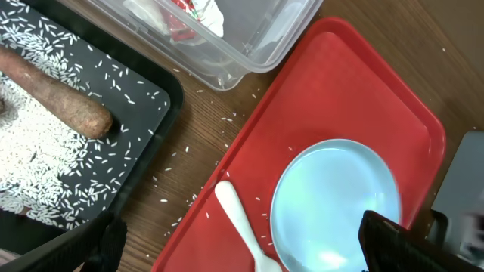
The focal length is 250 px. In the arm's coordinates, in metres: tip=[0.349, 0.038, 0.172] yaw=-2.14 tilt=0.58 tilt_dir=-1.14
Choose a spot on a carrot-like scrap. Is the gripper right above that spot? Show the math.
Carrot-like scrap: pixel (57, 94)
Going straight down, the gripper lands at: (185, 170)
Error right in the image ~ -0.114 m
Error up in the image ~ 0.073 m
Image right, in the arm's axes = (cos(yaw), sin(yaw)) = (cos(-2.14), sin(-2.14)) = (-0.539, -0.842)
Image up, in the arm's axes = (-sin(yaw), cos(yaw)) = (0.842, -0.539)
Move = error right * image right + error up * image up = -0.114 * (-0.539, -0.842) + 0.073 * (0.842, -0.539) = (0.123, 0.057) m
Goal = tip + move = (0.349, 0.038) + (0.123, 0.057) = (0.472, 0.095) m
Distance to move = sqrt(0.123**2 + 0.057**2) = 0.136 m
Lined up (within 0.02 m)? 0.136 >= 0.02, so no
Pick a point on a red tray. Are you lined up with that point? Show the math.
Red tray: pixel (252, 161)
Going straight down, the gripper lands at: (185, 170)
Error right in the image ~ 0.078 m
Error up in the image ~ 0.010 m
Image right, in the arm's axes = (cos(yaw), sin(yaw)) = (cos(-2.14), sin(-2.14)) = (-0.539, -0.842)
Image up, in the arm's axes = (-sin(yaw), cos(yaw)) = (0.842, -0.539)
Move = error right * image right + error up * image up = 0.078 * (-0.539, -0.842) + 0.010 * (0.842, -0.539) = (-0.034, -0.071) m
Goal = tip + move = (0.349, 0.038) + (-0.034, -0.071) = (0.315, -0.033) m
Distance to move = sqrt((-0.034)**2 + (-0.071)**2) = 0.079 m
Lined up (within 0.02 m)? 0.079 >= 0.02, so no
